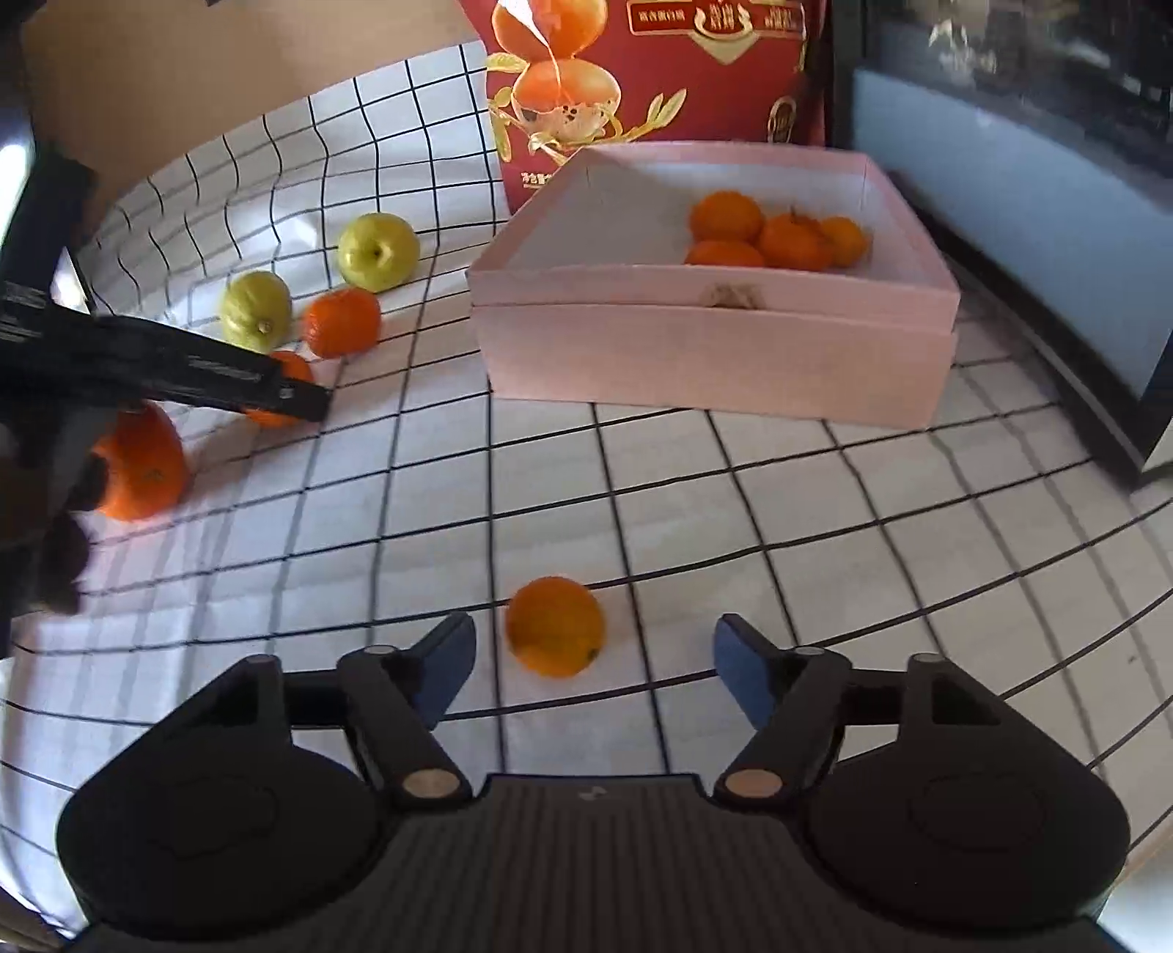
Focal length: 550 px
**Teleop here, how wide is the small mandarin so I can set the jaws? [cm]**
roughly 2.9 cm

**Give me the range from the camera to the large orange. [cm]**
roughly 20.8 cm

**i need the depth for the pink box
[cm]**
roughly 20.3 cm

